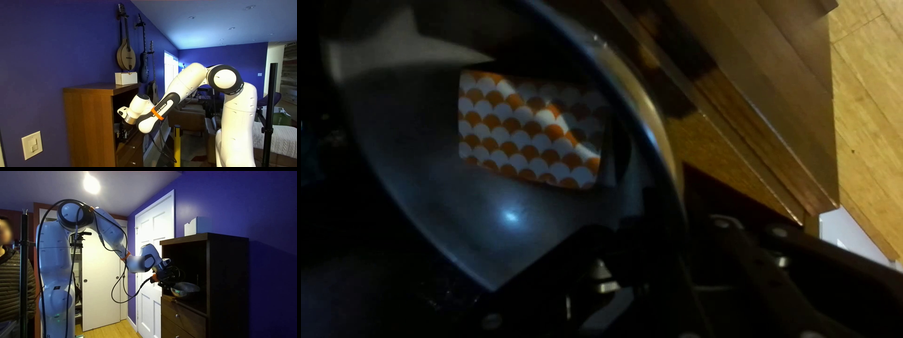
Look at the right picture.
How far is the orange-and-white scalloped packet at (530, 131) from where the picture was taken? Answer in inches.
Answer: Around 6.8 inches
Which of these two is further from the camera: point (840, 108), the bowl at (456, 206)?
Answer: Point (840, 108)
what is distance between the bowl at (456, 206) and the orange-and-white scalloped packet at (530, 131)
Answer in inches.
Answer: Around 3.3 inches
Now determine: point (772, 203) or point (340, 133), which is farther from the camera?
Answer: Point (340, 133)
